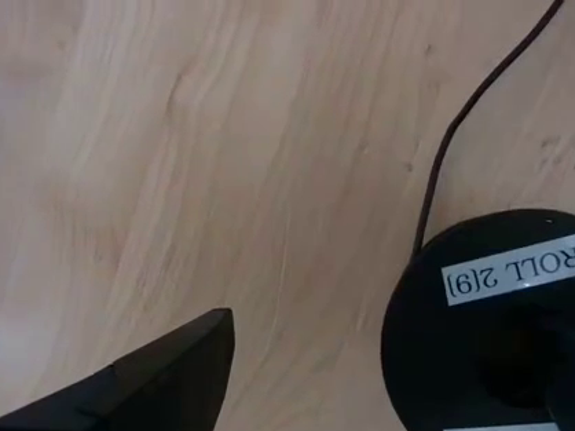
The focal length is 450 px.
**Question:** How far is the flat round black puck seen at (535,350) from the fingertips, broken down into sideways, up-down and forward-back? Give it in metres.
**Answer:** right by 0.035 m, down by 0.001 m, back by 0.009 m

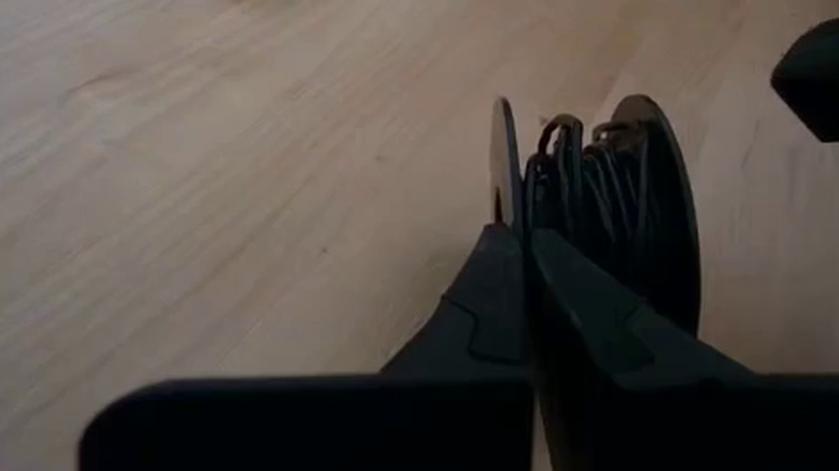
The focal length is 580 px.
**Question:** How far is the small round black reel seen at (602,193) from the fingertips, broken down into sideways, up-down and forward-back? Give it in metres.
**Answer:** right by 0.019 m, up by 0.003 m, forward by 0.023 m

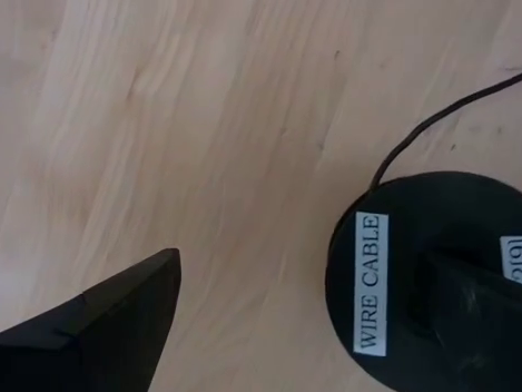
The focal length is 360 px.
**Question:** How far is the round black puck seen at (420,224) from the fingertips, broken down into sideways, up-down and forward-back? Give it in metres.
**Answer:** right by 0.036 m, up by 0.013 m, forward by 0.002 m

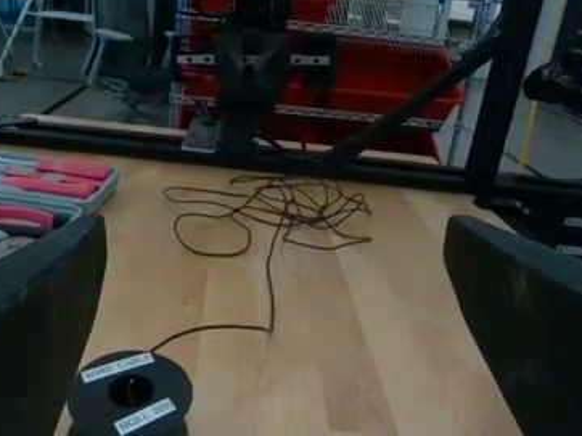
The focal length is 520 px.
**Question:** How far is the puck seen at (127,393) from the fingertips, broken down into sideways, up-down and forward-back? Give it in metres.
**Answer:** left by 0.071 m, down by 0.170 m, forward by 0.128 m

